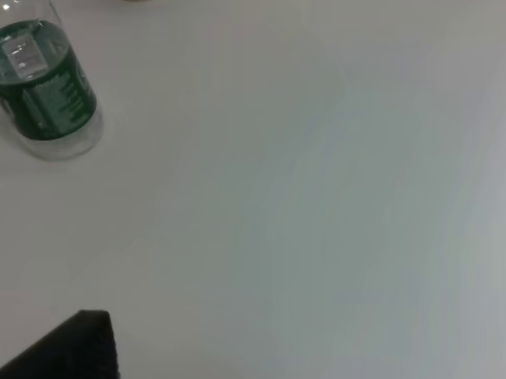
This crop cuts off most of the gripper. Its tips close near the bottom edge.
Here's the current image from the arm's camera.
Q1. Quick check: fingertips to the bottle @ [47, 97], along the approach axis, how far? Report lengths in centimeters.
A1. 28.3 cm in the pointing direction.

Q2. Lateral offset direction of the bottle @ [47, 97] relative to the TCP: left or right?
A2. Left for the bottle @ [47, 97].

